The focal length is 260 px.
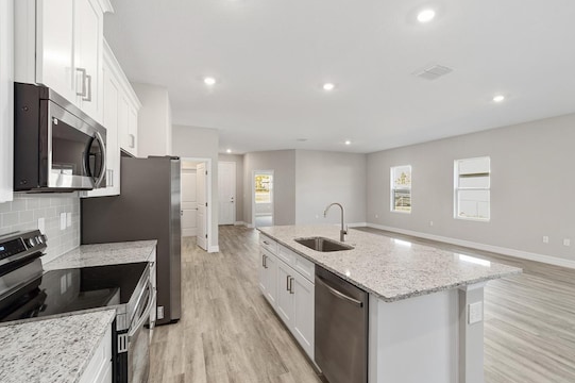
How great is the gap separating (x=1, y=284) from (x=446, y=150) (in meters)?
7.63

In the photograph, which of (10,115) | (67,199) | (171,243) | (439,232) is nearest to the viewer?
(10,115)

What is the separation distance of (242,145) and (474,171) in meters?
6.18

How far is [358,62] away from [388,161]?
626 centimetres

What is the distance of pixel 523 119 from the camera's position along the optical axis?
4.69 meters

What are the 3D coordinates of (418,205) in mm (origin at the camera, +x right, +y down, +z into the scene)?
(3803, 412, 7331)

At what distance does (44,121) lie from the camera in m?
0.99

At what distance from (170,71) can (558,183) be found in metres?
6.50

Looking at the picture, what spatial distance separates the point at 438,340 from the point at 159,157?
109 inches

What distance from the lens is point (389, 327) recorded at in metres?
1.36

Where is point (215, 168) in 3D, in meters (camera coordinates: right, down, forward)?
(-1.51, -0.49, 5.71)

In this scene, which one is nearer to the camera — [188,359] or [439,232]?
[188,359]

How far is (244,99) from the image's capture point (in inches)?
157

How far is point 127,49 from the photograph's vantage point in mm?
2650

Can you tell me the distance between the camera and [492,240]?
545cm

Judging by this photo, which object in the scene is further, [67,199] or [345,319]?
[67,199]

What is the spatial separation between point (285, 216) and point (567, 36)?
7.53 metres

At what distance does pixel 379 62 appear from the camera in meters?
2.72

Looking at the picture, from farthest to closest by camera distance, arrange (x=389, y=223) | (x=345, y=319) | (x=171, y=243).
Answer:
(x=389, y=223) > (x=171, y=243) > (x=345, y=319)

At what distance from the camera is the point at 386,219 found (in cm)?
852

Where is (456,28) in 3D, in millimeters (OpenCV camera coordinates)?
(1418, -1363, 2089)

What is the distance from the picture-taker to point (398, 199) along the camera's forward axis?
820 cm

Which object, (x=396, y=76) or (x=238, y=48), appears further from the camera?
(x=396, y=76)
